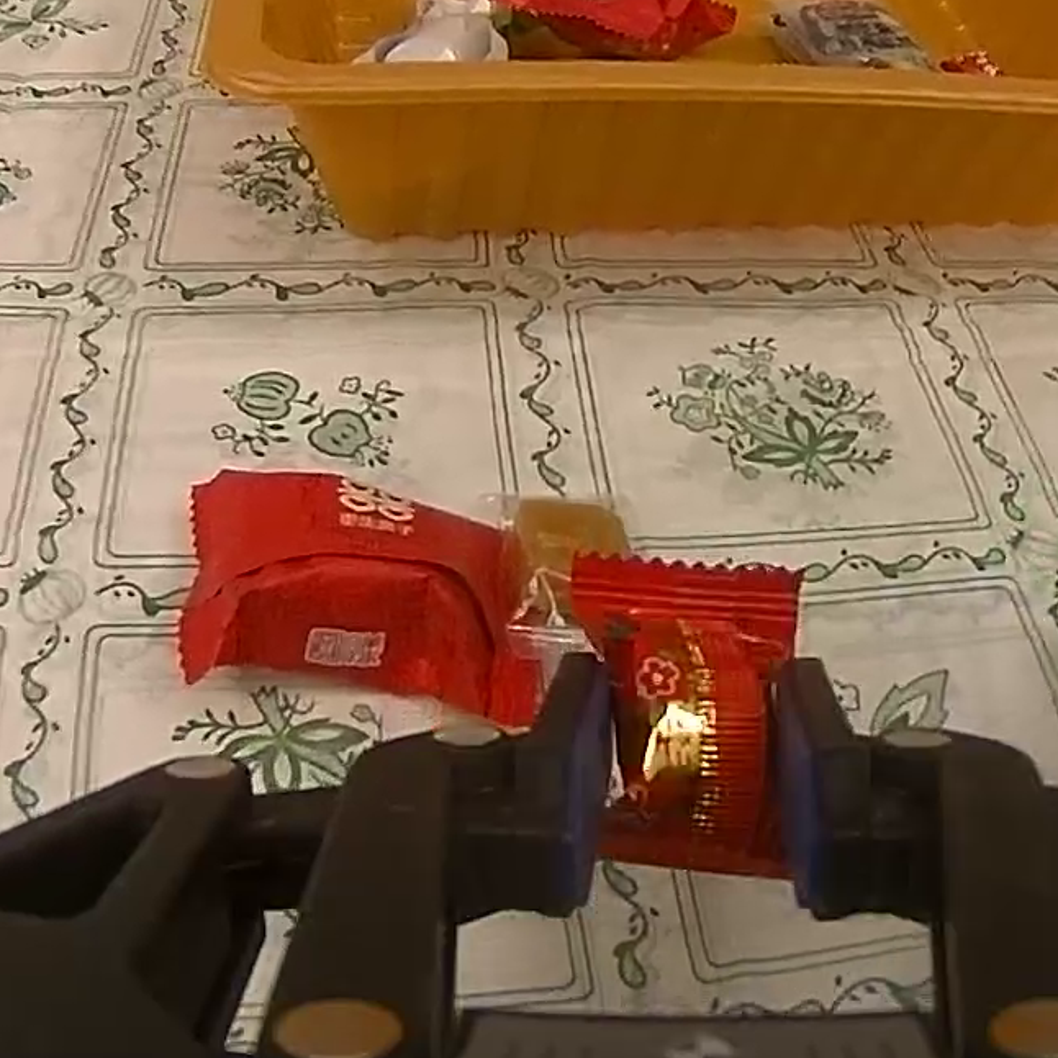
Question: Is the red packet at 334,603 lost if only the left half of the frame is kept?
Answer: no

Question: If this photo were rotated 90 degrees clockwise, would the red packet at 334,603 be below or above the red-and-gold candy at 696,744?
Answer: above

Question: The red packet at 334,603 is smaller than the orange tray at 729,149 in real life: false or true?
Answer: true

